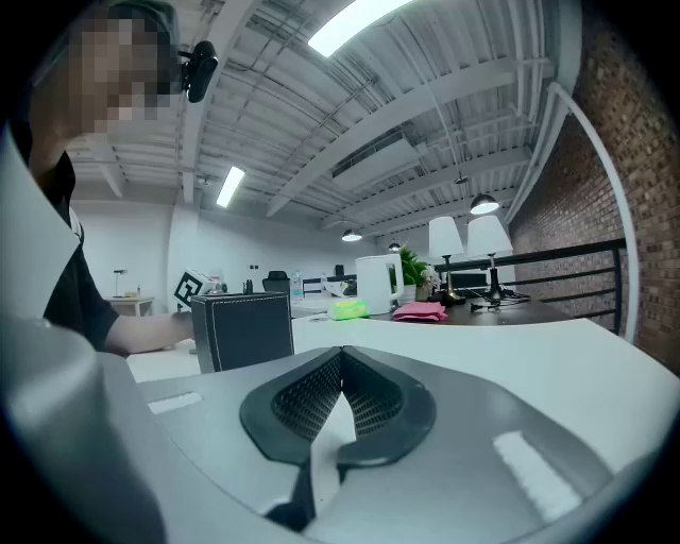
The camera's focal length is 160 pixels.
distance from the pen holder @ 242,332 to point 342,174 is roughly 3.10 meters
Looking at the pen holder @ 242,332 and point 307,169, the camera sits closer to the pen holder @ 242,332.
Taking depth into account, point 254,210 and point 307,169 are 1.93 meters apart.
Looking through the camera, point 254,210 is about 3.57 meters away.
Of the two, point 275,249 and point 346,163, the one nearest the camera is point 346,163.
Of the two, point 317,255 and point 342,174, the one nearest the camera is point 342,174.
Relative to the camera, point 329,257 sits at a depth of 5.04 meters.
